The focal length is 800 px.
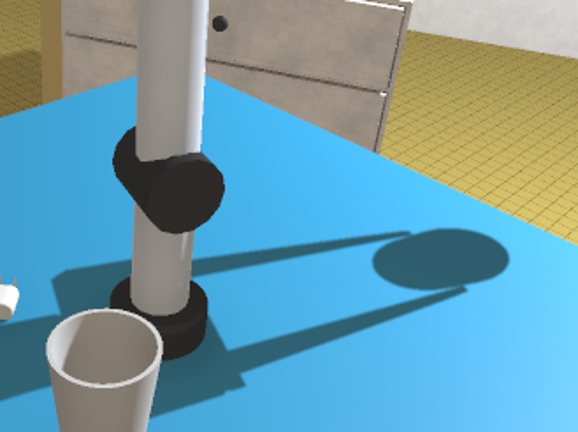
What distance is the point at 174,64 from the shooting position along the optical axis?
49.3cm

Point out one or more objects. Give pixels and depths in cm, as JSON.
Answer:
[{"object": "plug", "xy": [0, 301], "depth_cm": 61.6}, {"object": "cup", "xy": [104, 410], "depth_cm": 45.4}]

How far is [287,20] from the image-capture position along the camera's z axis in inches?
53.45

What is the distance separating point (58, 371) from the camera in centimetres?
44.7

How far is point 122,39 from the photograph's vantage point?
56.33 inches

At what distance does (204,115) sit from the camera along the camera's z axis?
38.63 inches

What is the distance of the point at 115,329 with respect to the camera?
502 mm

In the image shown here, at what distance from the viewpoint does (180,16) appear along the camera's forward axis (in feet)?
1.564

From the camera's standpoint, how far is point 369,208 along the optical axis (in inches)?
33.33
